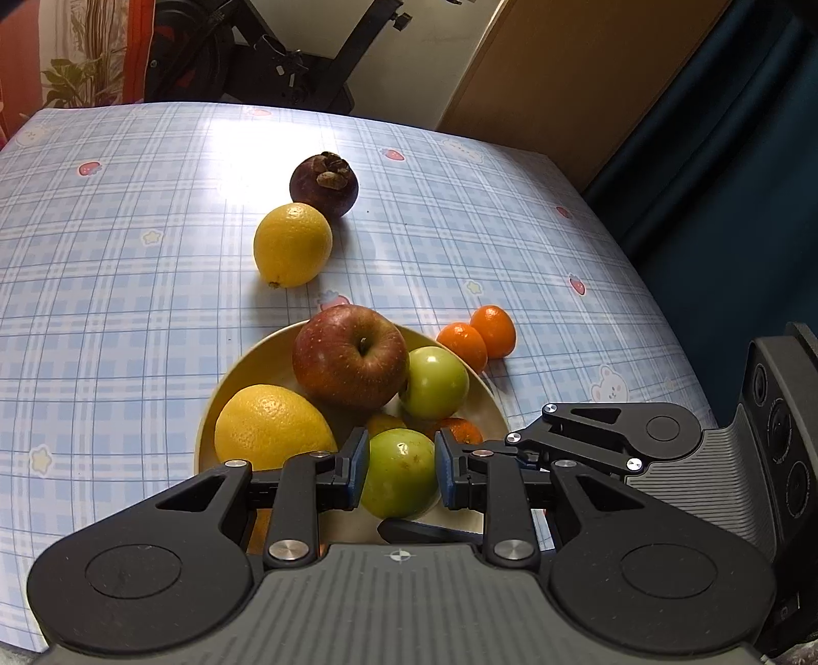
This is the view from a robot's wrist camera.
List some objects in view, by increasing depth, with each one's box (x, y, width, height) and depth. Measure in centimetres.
yellow lemon: [214, 385, 123, 85]; 16.5 cm
red apple: [292, 304, 116, 105]; 19.6 cm
round plate: [194, 321, 314, 222]; 22.1 cm
small orange tangerine: [429, 417, 55, 28]; 22.6 cm
yellow lemon: [254, 203, 78, 85]; 23.8 cm
small orange tangerine: [437, 322, 51, 51]; 27.2 cm
small orange tangerine: [470, 305, 46, 54]; 29.0 cm

